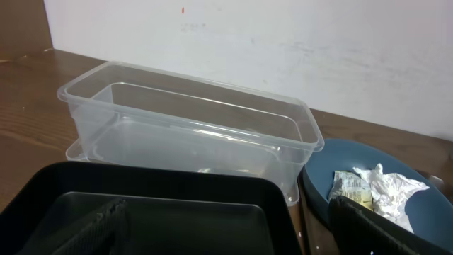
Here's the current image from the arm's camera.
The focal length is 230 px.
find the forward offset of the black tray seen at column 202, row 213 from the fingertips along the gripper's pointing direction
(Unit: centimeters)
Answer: 13.4
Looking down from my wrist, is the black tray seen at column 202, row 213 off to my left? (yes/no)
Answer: yes
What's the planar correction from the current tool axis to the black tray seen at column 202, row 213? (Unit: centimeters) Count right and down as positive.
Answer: -3.1, 14.3
